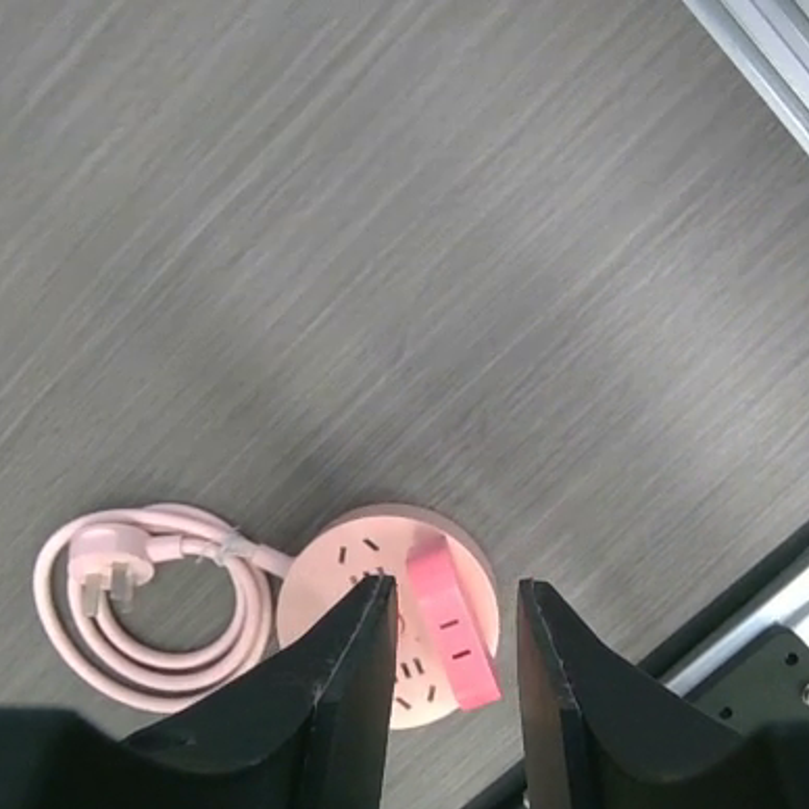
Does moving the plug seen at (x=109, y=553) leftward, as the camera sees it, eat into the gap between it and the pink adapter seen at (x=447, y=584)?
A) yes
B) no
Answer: B) no
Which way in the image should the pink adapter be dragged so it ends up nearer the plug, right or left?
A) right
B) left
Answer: B) left
